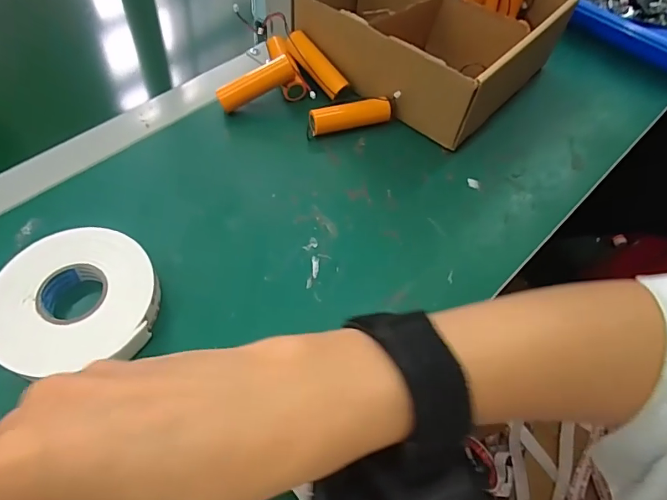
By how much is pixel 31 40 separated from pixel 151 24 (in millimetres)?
770

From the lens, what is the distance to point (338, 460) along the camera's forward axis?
0.448 feet

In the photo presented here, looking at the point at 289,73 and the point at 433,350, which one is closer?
the point at 433,350

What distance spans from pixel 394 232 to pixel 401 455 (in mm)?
215

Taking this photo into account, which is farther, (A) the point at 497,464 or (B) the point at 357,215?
(A) the point at 497,464

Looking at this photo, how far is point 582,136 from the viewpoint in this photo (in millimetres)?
428

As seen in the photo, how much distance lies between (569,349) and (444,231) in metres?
0.178

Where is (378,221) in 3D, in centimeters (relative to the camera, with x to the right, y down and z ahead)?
(3.5, -2.2, 35.0)

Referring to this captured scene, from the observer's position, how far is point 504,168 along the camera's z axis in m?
0.395

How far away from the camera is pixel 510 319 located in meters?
0.182

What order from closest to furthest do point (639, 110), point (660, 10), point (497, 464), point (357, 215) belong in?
point (357, 215)
point (639, 110)
point (660, 10)
point (497, 464)

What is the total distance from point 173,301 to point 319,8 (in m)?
0.282

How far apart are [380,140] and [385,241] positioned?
110 mm

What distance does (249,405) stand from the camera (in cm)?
13.3

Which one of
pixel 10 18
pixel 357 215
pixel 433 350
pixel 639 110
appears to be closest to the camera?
pixel 433 350

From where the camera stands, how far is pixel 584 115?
1.469ft

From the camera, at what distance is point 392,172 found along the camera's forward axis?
38.0 centimetres

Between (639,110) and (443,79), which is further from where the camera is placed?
(639,110)

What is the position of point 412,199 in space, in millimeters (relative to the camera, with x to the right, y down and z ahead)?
(65, -41, 365)

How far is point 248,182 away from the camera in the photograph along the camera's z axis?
36.7 centimetres

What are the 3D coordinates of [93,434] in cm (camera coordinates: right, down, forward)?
(-7.0, 5.4, 12.6)

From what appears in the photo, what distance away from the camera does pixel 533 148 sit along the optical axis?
413 mm

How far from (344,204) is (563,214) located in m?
0.178
